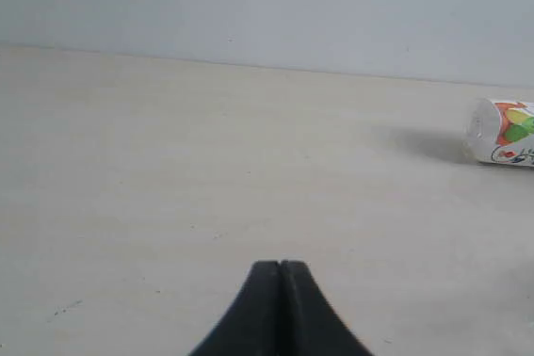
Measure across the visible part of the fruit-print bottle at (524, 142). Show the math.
Actual span ≈ 7.1 cm
Edge pixels: (522, 166), (528, 103)
Apparent span = √((528 - 522)² + (166 - 103)²) = 63 px
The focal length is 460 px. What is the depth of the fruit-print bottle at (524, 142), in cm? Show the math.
Distance = focal length × actual span / apparent span = 460 × 7.1 / 63 = 51.8 cm
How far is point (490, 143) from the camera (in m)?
0.505
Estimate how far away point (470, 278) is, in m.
0.372
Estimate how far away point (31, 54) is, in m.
0.638
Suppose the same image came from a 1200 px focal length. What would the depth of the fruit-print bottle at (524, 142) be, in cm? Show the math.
Distance = focal length × actual span / apparent span = 1200 × 7.1 / 63 = 135.2 cm
